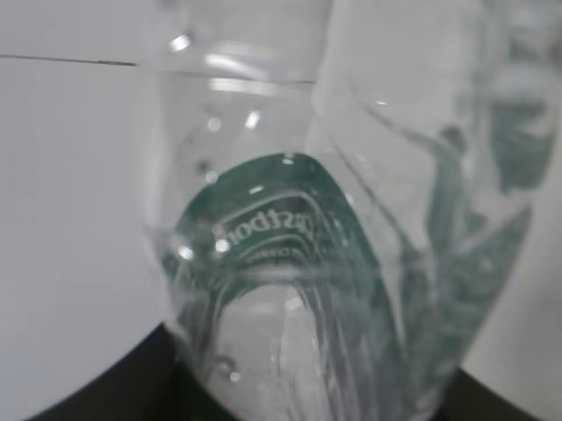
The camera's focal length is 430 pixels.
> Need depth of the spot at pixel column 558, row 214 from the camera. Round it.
It's roughly 0.19 m from the lens.
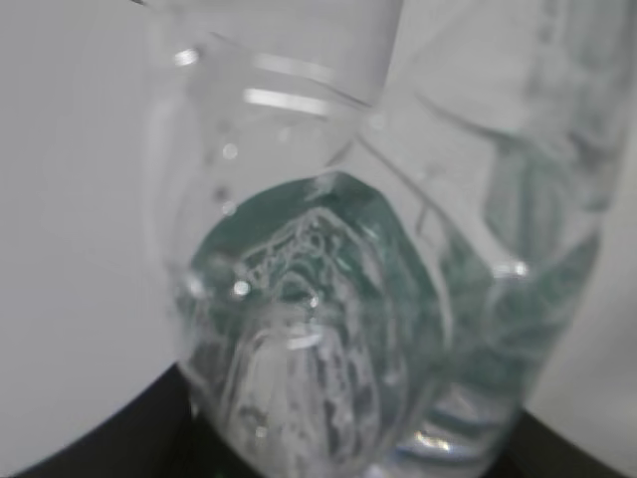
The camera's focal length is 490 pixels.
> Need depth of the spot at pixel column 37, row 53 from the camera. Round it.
It's roughly 0.38 m from the lens.
